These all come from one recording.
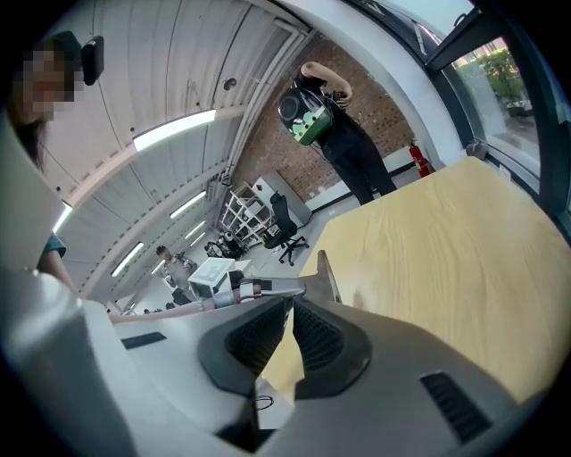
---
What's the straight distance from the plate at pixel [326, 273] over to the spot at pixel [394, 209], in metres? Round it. around 0.3 m
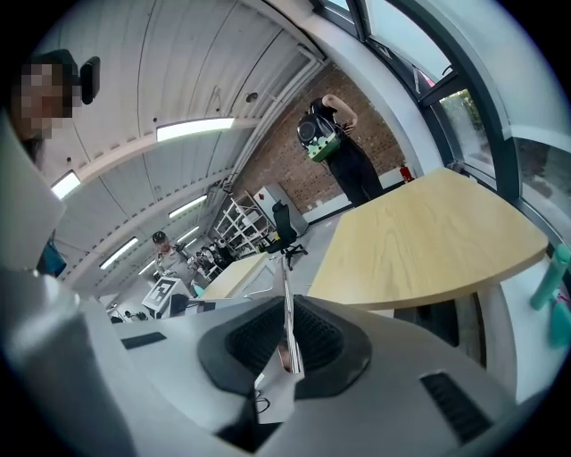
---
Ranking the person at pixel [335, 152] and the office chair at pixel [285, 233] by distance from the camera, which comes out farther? the office chair
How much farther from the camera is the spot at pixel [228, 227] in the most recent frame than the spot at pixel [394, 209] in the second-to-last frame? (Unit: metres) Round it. 4.6 m
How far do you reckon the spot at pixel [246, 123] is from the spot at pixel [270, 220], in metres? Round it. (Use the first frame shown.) around 2.8 m
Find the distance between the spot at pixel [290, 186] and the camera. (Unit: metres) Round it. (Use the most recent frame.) around 3.4 m
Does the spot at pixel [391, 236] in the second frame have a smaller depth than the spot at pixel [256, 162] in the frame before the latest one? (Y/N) Y
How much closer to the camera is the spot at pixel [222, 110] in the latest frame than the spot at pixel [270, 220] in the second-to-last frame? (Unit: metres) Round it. 2.6 m
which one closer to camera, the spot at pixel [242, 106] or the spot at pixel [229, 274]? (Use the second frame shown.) the spot at pixel [229, 274]
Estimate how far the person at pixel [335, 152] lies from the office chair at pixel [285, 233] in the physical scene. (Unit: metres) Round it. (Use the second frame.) around 1.6 m
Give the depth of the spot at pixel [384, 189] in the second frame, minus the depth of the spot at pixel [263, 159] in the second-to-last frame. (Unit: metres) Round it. -0.9 m
